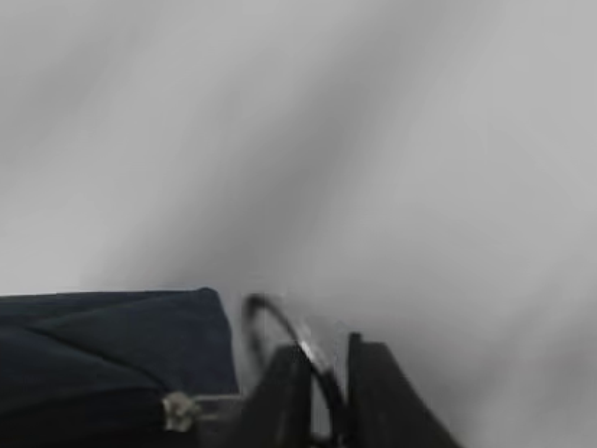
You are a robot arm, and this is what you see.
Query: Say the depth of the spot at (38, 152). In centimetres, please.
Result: 36.9 centimetres
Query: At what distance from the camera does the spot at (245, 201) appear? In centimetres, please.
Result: 29.8 centimetres
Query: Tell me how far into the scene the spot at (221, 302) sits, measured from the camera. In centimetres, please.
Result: 27.8 centimetres
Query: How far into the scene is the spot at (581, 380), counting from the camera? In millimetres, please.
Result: 209 millimetres
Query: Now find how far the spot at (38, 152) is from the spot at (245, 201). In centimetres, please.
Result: 13.2 centimetres
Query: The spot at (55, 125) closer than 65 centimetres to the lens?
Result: Yes
